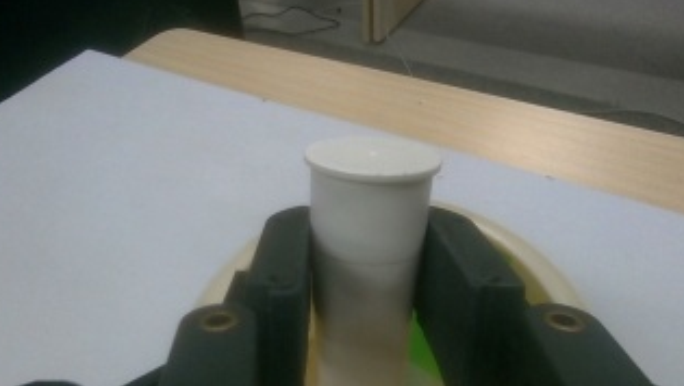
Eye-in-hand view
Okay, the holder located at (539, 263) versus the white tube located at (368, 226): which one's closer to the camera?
the white tube
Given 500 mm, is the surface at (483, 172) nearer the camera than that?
yes
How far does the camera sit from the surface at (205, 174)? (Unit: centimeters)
about 29.3 cm
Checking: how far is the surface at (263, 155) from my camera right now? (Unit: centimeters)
about 30.2 cm
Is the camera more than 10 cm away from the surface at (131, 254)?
yes
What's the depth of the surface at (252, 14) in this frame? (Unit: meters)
about 2.010 m
